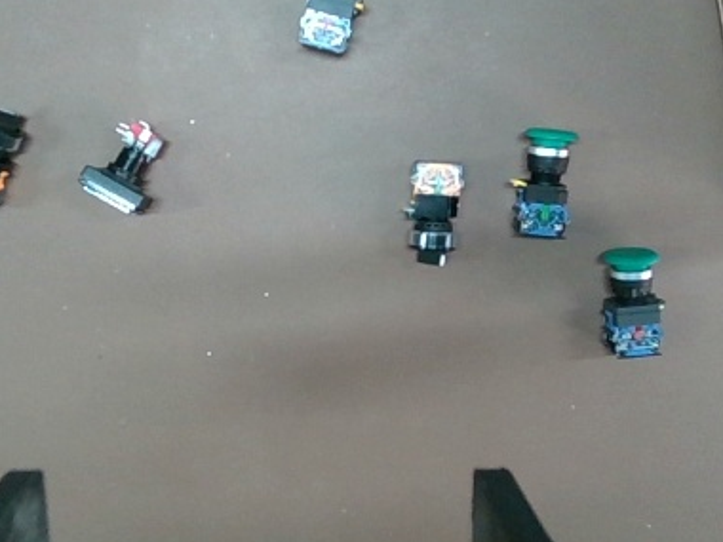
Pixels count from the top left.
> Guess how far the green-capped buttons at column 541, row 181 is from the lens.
21.5in
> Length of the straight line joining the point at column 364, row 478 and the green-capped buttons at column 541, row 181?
10.7in
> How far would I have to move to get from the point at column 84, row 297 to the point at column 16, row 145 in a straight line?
5.1in
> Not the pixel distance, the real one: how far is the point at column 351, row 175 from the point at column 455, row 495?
10.6in
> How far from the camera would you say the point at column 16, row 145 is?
21.0in
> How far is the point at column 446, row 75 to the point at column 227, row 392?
11.8in
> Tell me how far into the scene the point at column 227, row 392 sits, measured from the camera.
23.2in
